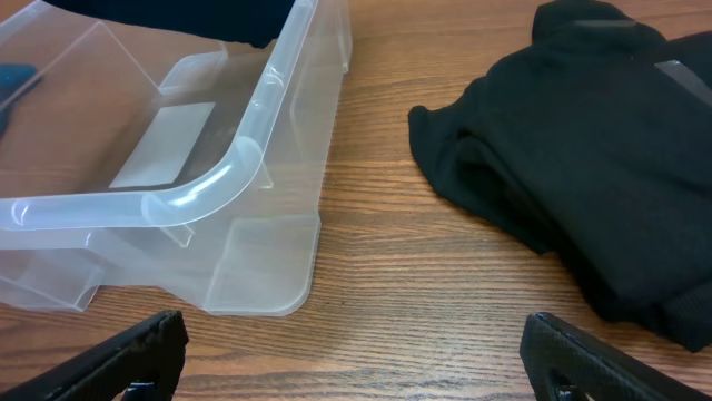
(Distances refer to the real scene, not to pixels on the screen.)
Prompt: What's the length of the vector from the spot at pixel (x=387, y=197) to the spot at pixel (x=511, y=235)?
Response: roughly 91mm

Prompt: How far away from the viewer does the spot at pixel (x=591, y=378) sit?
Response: roughly 69mm

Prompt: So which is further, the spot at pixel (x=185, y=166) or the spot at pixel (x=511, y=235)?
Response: the spot at pixel (x=185, y=166)

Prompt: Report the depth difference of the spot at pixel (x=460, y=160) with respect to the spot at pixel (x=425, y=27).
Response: roughly -194mm

